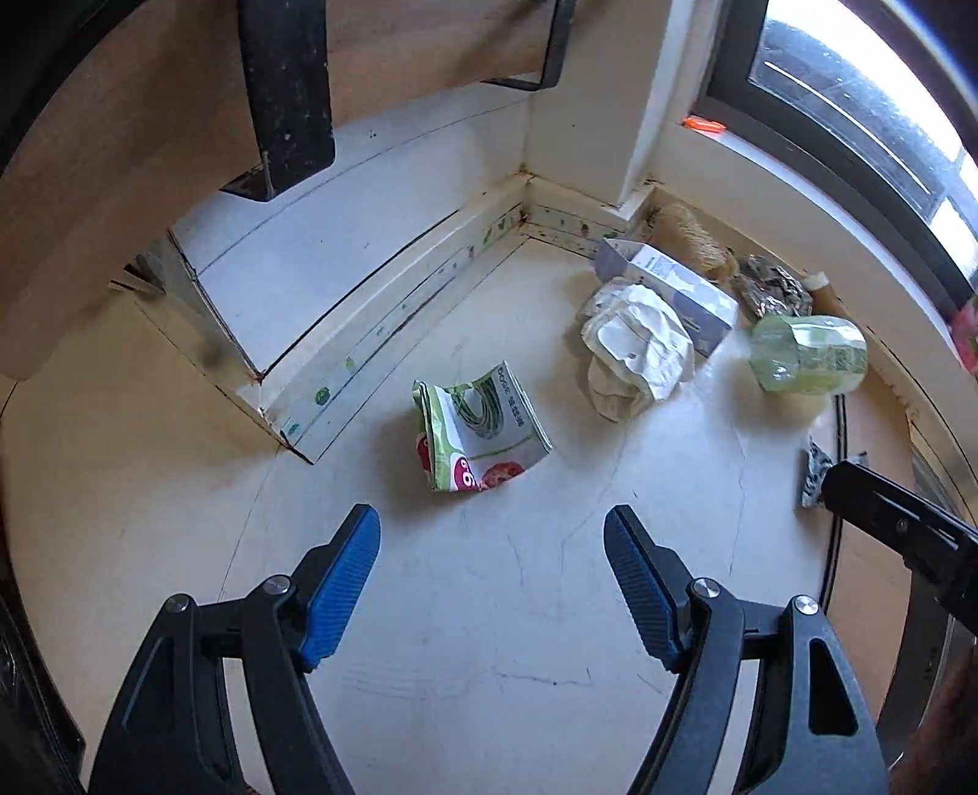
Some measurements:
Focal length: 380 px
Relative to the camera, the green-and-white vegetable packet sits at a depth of 19 centimetres.
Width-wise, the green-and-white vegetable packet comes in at 6 centimetres.
